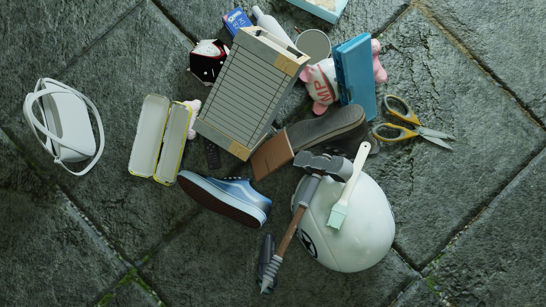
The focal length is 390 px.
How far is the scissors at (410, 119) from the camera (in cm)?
100.1
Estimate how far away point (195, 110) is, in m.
0.950
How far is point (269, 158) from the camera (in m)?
0.938
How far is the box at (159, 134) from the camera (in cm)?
95.0
